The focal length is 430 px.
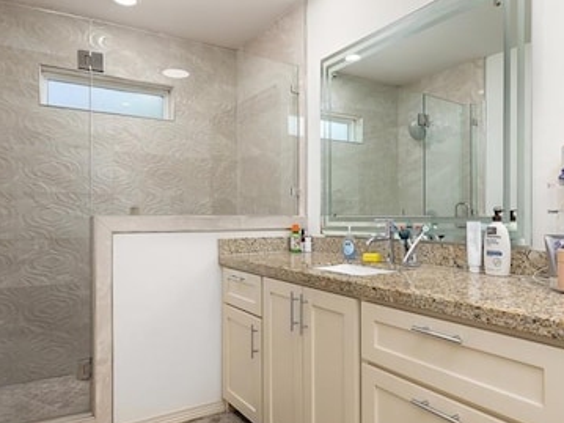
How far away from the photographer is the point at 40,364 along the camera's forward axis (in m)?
2.31

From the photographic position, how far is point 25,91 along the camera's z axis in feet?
7.96

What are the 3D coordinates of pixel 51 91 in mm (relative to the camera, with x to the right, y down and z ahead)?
(-1271, -657, 2447)

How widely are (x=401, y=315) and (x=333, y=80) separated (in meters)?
1.60

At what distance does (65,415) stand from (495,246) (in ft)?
6.74

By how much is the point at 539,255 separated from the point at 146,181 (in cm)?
227

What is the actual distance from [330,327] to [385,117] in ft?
3.67

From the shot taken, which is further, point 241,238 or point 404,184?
point 241,238

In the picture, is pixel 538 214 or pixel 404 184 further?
pixel 404 184

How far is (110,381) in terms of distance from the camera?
2.09 m

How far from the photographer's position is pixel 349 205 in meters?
2.37

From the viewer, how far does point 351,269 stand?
6.22 ft

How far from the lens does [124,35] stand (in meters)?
2.99

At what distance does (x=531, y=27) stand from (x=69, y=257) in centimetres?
230

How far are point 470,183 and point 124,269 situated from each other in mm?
1644

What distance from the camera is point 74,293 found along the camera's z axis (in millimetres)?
2239

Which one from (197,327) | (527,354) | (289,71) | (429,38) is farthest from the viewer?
(289,71)

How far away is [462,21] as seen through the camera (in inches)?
68.0

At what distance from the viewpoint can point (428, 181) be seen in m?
1.92

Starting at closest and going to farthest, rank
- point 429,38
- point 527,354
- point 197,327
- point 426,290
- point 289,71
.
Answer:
point 527,354 < point 426,290 < point 429,38 < point 197,327 < point 289,71

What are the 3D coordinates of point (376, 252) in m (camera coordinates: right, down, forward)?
(0.48, 0.21, 2.15)

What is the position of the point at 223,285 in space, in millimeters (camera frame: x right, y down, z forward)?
(-312, 404, 2352)

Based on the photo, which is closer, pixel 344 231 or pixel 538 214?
pixel 538 214
